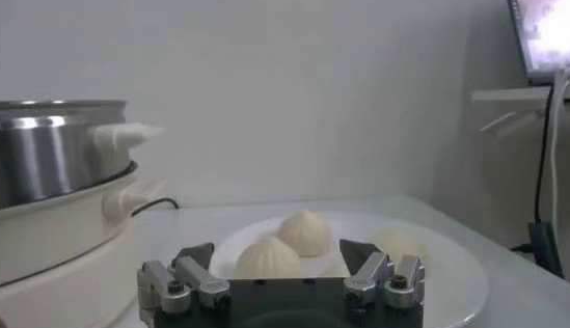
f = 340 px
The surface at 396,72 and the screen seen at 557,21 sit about 28.9cm from each other.
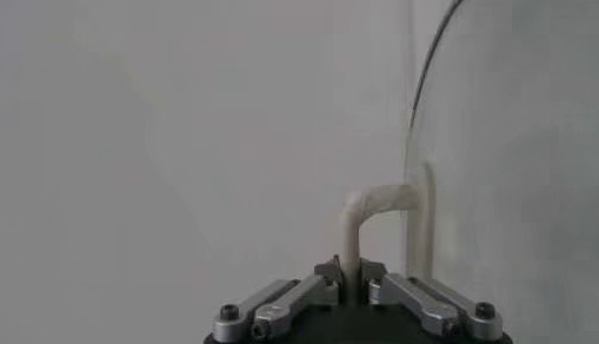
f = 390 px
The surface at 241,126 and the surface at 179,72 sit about 11.0cm from each other.
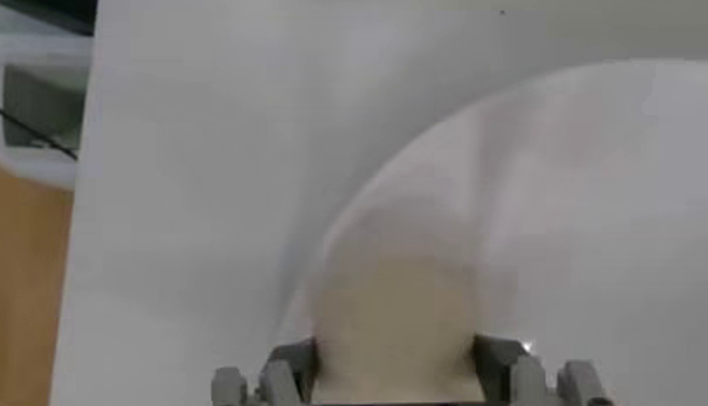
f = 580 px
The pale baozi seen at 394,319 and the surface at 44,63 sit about 84.1cm from each other.
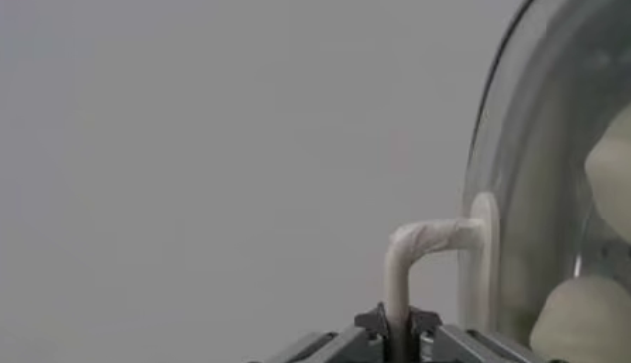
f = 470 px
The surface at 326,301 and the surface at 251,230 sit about 11.8cm from each other.
